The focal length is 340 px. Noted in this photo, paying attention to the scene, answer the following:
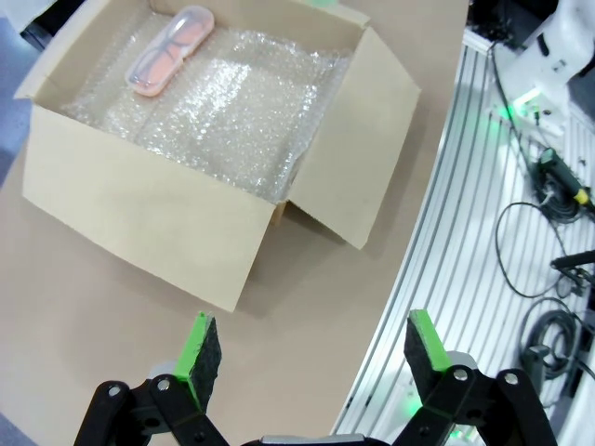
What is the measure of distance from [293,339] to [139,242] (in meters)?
0.208

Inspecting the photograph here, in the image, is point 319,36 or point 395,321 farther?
point 395,321

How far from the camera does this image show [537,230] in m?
0.594

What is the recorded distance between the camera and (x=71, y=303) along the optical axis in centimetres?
36.7

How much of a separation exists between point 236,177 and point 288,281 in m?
0.141

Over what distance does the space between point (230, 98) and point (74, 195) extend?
23.6 cm

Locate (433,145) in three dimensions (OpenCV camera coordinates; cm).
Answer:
(19.3, -11.7, 44.1)

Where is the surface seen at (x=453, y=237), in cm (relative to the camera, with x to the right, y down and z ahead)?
(28.7, 1.7, 57.7)

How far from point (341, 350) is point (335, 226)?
15.7cm

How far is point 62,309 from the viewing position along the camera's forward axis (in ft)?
1.193

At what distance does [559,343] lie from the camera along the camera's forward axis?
0.549m

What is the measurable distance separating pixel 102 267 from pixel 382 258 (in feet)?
1.166

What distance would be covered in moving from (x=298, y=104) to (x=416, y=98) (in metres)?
0.160

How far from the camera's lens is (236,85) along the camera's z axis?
0.428 metres

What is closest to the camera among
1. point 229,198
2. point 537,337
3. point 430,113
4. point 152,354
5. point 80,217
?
point 229,198

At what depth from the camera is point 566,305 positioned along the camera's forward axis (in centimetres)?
56.5

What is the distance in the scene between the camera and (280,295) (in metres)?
0.392

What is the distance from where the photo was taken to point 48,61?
328 mm

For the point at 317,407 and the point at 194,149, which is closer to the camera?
the point at 317,407

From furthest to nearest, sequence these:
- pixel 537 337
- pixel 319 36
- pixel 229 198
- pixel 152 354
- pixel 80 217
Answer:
pixel 537 337, pixel 319 36, pixel 152 354, pixel 80 217, pixel 229 198

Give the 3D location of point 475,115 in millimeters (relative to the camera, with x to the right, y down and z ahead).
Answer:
(386, -244, 633)

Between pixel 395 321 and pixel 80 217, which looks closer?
pixel 80 217

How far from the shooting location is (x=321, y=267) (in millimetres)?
401
